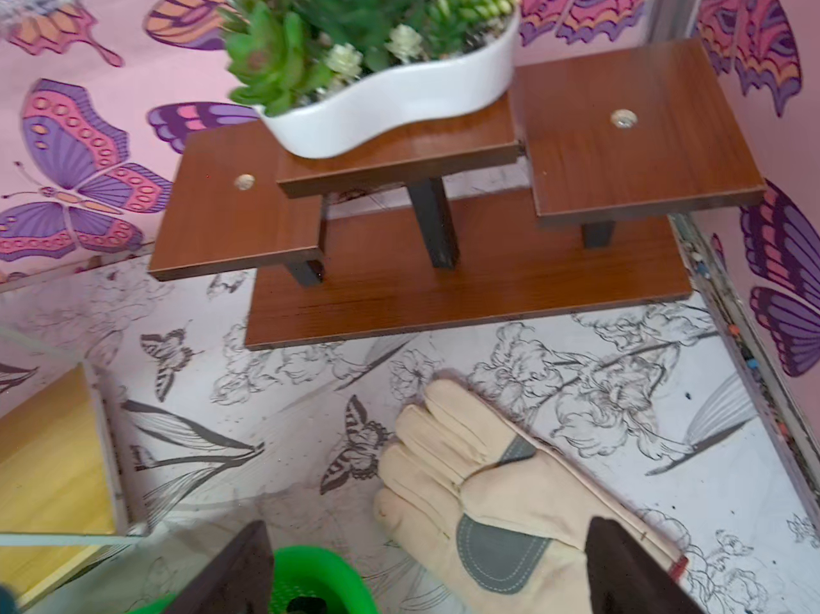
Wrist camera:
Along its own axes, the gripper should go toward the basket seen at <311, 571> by 9 cm to the left and 21 cm down.
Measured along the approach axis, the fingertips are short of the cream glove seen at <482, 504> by 19 cm.
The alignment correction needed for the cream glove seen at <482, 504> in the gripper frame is 4 cm to the right and 21 cm down.
